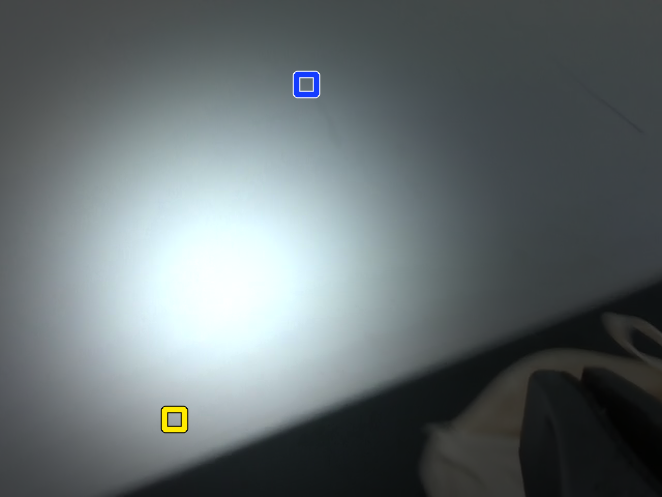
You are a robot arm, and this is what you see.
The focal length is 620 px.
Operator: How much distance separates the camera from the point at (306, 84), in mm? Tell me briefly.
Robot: 434 millimetres.
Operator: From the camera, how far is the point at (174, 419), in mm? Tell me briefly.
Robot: Roughly 546 millimetres from the viewpoint.
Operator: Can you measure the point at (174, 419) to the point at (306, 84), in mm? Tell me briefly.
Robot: Roughly 308 millimetres.
